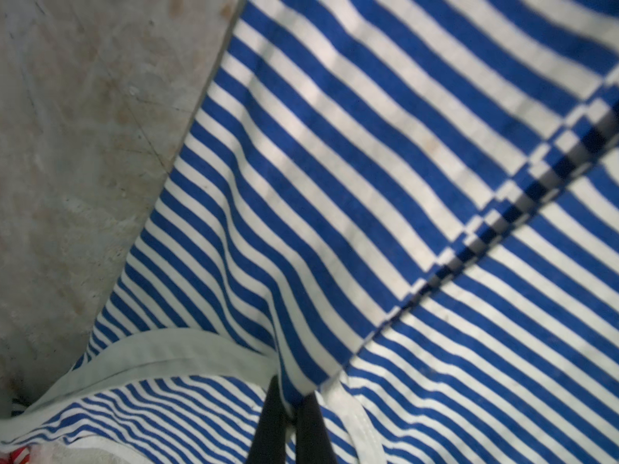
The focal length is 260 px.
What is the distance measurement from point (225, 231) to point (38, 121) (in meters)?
0.10

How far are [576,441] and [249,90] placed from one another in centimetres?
16.9

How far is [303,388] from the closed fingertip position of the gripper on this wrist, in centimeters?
1.2

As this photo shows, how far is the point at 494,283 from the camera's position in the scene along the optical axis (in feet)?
0.29

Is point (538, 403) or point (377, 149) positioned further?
point (538, 403)

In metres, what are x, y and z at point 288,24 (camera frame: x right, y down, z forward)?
(-0.006, -0.054, 0.073)

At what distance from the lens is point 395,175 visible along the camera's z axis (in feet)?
0.25

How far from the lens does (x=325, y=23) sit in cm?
7.2

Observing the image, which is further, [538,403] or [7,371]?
[7,371]

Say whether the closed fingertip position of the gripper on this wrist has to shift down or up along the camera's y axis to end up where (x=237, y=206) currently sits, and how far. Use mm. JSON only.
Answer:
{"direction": "up", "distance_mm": 61}

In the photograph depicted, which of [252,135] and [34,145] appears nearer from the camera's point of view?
[252,135]

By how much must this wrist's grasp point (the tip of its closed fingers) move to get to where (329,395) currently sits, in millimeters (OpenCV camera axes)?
(16, 10, 12)

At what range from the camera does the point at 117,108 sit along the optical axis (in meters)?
0.10

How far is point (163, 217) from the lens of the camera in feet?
0.33

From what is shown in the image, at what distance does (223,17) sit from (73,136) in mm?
80

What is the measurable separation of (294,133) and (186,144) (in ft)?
0.14

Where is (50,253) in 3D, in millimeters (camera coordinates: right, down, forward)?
(-134, 10, 124)

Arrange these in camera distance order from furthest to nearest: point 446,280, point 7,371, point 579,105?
point 7,371
point 446,280
point 579,105

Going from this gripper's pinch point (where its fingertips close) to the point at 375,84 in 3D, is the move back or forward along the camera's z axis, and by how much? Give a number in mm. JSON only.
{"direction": "back", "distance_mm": 20}

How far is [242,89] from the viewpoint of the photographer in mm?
82

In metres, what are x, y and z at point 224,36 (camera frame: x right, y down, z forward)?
(-0.029, -0.062, 0.087)

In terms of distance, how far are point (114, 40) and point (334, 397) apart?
0.15m

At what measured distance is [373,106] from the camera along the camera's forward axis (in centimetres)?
7.5

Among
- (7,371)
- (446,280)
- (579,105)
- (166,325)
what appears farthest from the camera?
(7,371)

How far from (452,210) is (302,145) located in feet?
0.15

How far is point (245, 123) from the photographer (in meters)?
0.08

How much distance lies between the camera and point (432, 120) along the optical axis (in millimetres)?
72
